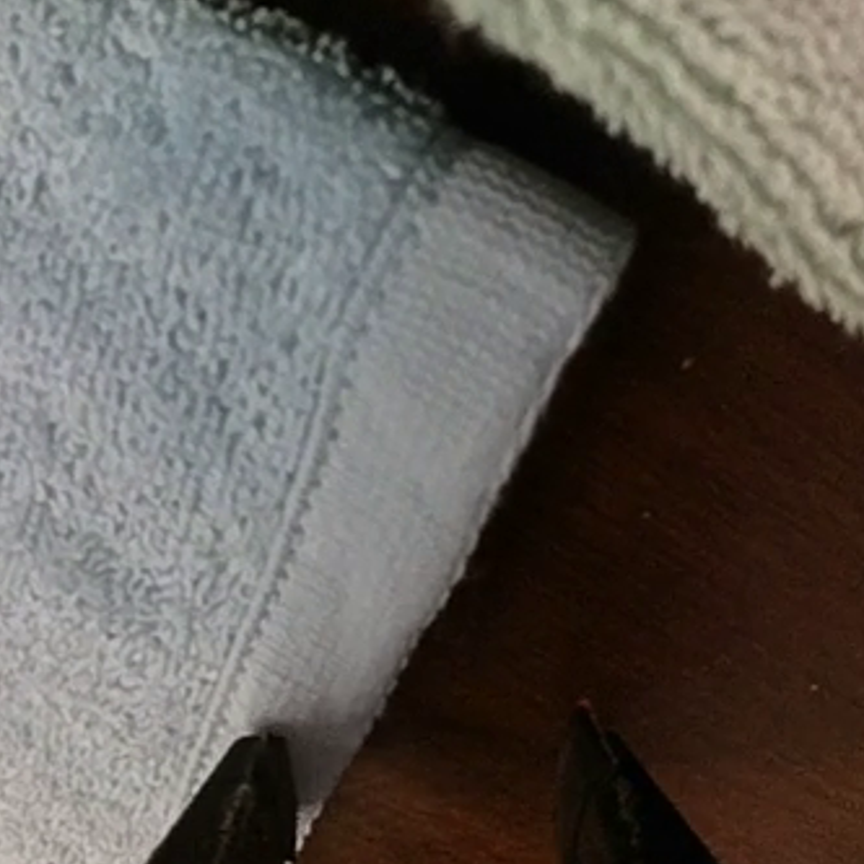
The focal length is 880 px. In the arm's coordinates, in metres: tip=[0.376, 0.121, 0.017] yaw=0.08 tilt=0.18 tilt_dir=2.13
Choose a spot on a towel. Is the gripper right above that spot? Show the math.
Towel: at (68, 356)
Spot straight below the gripper: (430, 747)
Error right in the picture: about -0.034 m
Error up in the picture: about 0.051 m
Picture right, in the arm's axes = (cos(yaw), sin(yaw)) = (cos(0.08), sin(0.08)) = (0.997, 0.080)
Picture up, in the arm's axes = (-sin(yaw), cos(yaw)) = (-0.080, 0.997)
Move = error right * picture right + error up * picture up = -0.034 * (0.997, 0.080) + 0.051 * (-0.080, 0.997) = (-0.038, 0.048) m
Goal = tip + move = (0.376, 0.121) + (-0.038, 0.048) = (0.338, 0.169) m
Length of the move = sqrt((-0.038)^2 + 0.048^2) = 0.061 m
Lined up (within 0.02 m)? 0.061 >= 0.02, so no
